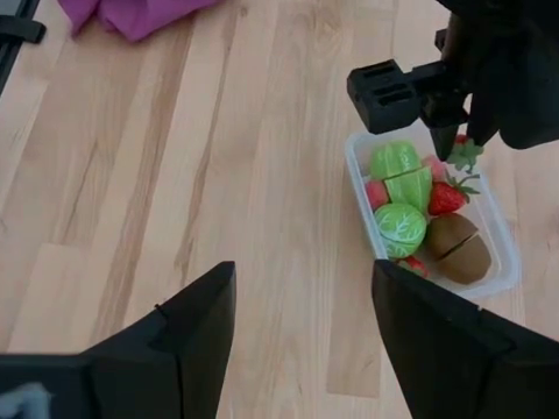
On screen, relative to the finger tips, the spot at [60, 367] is lower.
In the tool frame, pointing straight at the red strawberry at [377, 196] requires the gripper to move down.
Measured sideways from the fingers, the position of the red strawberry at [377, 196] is 9 centimeters right.
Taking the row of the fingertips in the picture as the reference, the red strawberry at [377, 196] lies above it.
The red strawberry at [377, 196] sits 36 centimeters from the camera.
